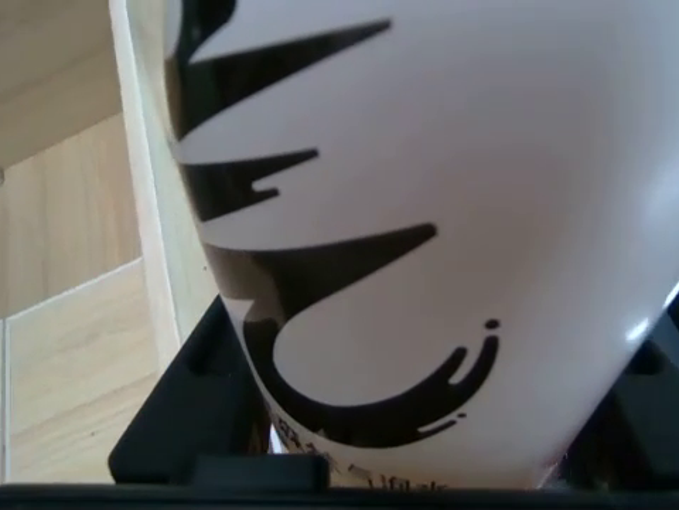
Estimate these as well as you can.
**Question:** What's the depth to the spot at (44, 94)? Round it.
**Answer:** ~42 in

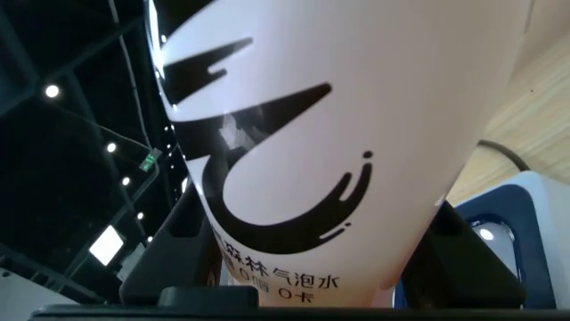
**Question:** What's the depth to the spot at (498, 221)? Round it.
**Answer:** ~4 in

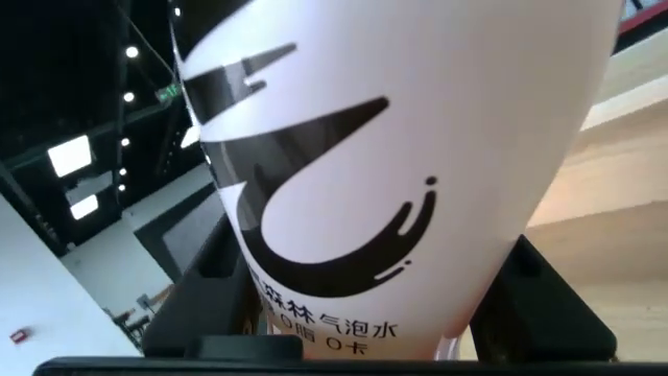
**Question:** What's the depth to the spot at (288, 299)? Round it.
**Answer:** ~3 in

